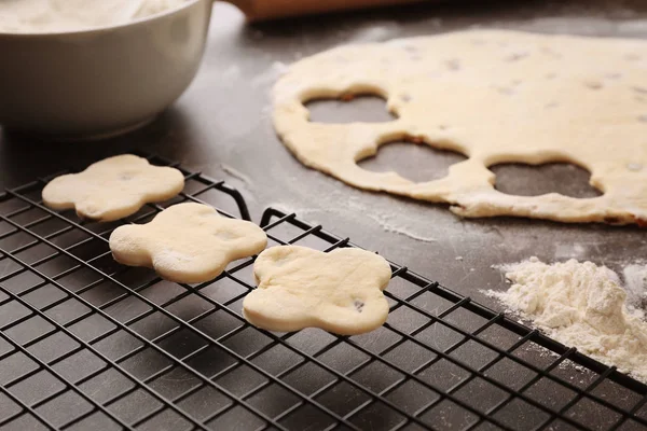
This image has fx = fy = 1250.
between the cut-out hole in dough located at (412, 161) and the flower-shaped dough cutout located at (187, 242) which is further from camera the cut-out hole in dough
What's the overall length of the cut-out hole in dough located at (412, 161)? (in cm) approximately 6.1cm
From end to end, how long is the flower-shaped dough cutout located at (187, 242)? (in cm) approximately 7.2cm
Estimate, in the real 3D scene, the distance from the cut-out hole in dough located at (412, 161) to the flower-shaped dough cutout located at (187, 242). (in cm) approximately 20.7cm
